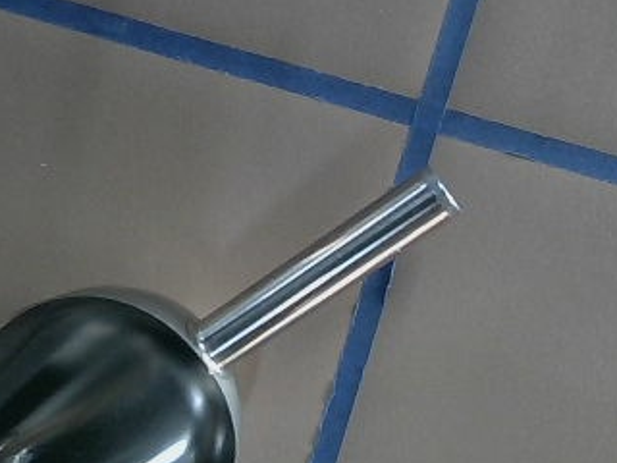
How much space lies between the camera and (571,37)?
32.6 cm

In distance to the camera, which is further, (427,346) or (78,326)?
(427,346)

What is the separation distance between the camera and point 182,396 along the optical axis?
30.3cm

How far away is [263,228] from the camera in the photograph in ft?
1.10

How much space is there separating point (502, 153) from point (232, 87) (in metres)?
0.10

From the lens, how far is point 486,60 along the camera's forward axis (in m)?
0.33

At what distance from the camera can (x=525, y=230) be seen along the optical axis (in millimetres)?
334

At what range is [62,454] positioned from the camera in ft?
1.03

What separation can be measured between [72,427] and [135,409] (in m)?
0.03

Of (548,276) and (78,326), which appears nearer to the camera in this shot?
(78,326)

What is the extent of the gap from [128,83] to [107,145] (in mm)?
24

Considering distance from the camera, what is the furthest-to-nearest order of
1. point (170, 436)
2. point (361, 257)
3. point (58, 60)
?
point (58, 60)
point (170, 436)
point (361, 257)

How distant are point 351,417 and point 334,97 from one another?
0.12 metres

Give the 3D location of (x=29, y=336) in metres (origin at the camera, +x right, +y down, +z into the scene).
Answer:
(-0.095, 0.036, 0.303)

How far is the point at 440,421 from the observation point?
13.45 inches

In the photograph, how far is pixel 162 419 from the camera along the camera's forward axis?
30.6 cm

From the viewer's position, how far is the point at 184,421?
0.30 metres

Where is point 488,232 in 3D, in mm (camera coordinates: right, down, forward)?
(67, 0, 334)

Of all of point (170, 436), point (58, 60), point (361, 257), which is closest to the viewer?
point (361, 257)

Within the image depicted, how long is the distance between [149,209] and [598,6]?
18.0cm

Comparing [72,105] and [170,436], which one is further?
[72,105]

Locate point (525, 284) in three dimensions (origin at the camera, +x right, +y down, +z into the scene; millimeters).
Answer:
(81, 20, 336)

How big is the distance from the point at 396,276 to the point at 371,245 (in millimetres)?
57
